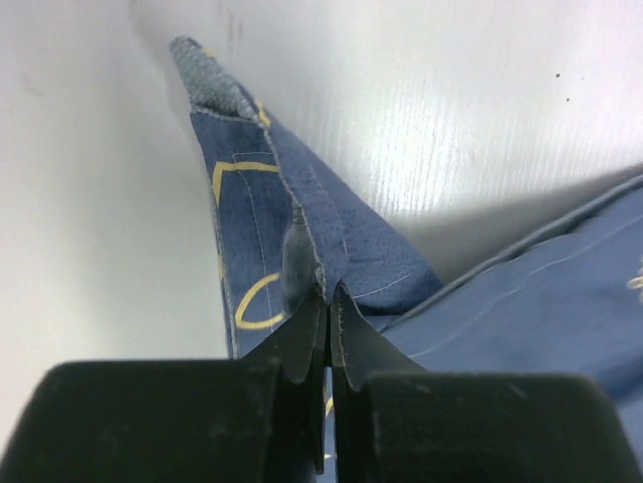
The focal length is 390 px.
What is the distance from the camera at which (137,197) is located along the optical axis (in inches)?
6.81

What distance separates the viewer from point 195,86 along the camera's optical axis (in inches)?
6.13

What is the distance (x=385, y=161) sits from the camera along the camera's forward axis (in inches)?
7.37

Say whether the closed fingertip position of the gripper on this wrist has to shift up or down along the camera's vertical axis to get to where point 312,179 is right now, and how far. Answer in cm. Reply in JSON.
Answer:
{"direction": "up", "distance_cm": 4.5}

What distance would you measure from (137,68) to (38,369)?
0.509 feet

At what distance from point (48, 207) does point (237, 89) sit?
9.7 centimetres

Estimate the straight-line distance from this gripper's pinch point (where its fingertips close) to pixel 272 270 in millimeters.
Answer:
41

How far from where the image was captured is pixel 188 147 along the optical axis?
169 mm

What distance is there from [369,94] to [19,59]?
138 mm

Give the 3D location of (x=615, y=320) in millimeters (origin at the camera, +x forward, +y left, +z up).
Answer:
(248, -185, -50)

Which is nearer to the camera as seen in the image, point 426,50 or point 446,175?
point 426,50

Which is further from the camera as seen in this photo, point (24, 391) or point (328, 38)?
point (24, 391)

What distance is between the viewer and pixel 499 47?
0.178 meters

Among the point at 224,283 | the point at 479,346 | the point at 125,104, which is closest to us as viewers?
the point at 125,104

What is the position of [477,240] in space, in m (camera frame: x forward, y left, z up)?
(0.212, -0.082, 0.001)

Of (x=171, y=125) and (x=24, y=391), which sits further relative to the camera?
(x=24, y=391)

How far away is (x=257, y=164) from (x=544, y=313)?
0.628ft

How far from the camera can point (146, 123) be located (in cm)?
16.3

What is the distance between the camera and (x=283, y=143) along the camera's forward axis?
0.162m

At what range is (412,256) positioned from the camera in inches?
7.79

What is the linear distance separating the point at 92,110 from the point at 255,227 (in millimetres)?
81

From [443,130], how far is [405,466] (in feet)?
0.590

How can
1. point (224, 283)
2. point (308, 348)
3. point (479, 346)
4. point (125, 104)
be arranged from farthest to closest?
point (479, 346) > point (224, 283) > point (125, 104) > point (308, 348)

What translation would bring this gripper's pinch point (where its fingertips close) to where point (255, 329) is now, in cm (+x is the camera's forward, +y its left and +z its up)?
(4.3, 3.6, -2.3)

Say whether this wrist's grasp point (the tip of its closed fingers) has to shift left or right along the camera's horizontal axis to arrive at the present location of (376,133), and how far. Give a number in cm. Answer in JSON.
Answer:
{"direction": "right", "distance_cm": 2.2}

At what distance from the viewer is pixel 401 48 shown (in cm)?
17.0

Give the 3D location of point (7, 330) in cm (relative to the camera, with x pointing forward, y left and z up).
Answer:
(18.4, 15.2, -4.2)
